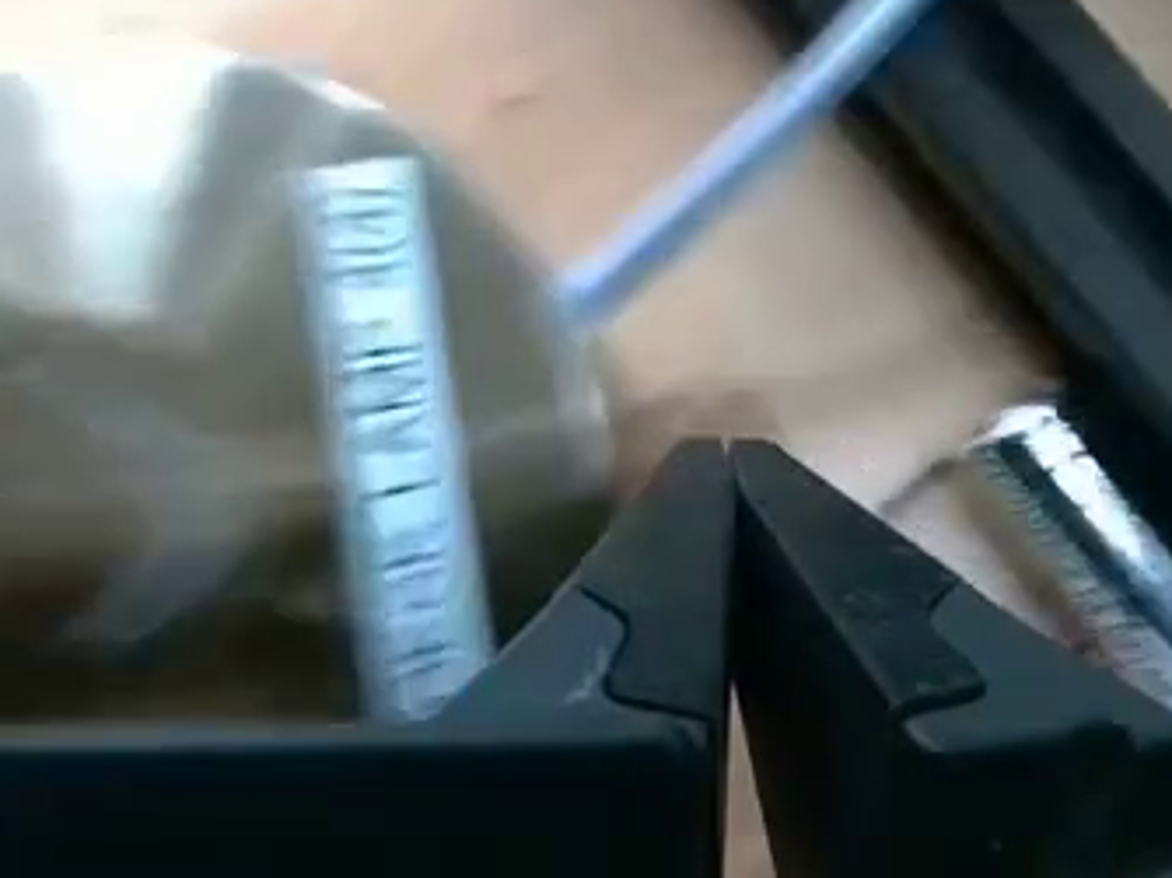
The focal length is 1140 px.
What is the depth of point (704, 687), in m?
0.061
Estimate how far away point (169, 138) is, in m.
0.109
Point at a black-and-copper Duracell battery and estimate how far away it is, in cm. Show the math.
Position in the image: (1156, 634)
Edges: (1069, 611), (1160, 540)
Span in the image = √((1160 - 1069)² + (611 - 540)²) = 115 px
Real span ≈ 1.2 cm
Depth = focal length · real span / span in the image = 1140 · 1.2 / 115 = 11.9 cm
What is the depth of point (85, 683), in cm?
10.2
